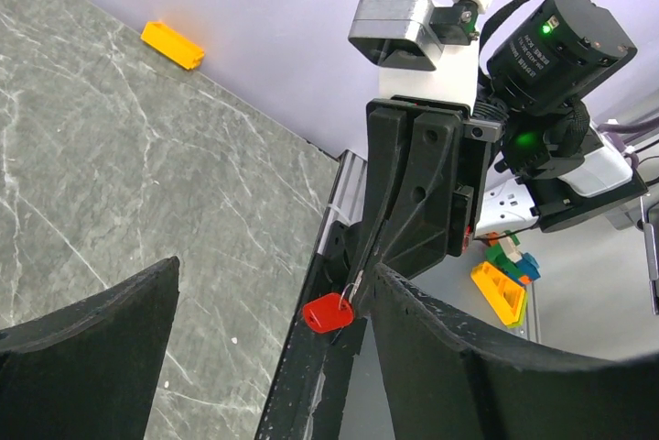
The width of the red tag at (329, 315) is 23 mm.
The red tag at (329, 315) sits 250 mm from the camera.
